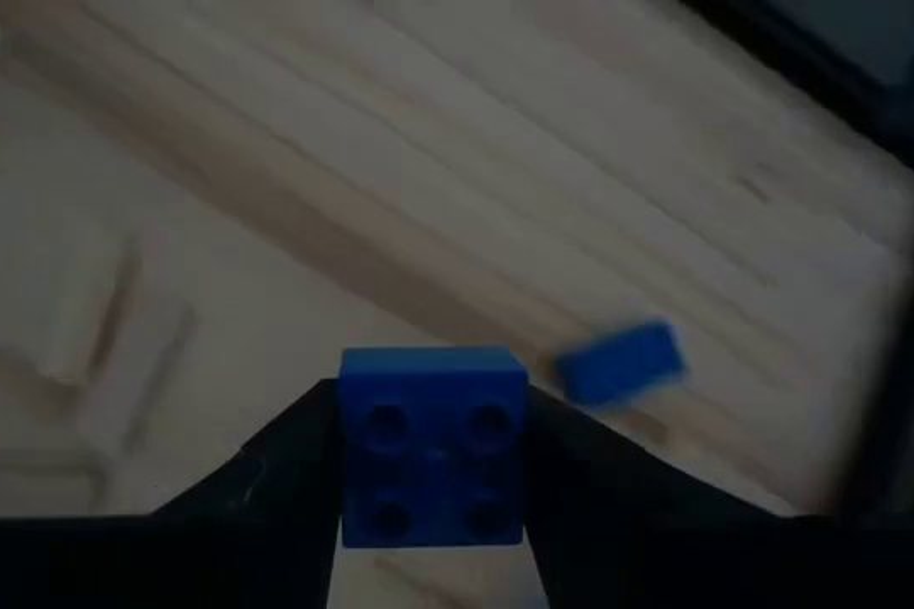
I need the small blue block located at (632, 362) at the wooden block located at (14, 279). Do I move it left or right in the picture?
Answer:
left
Is the small blue block located at (632, 362) less wide than 5 cm? True or false?
Answer:
True
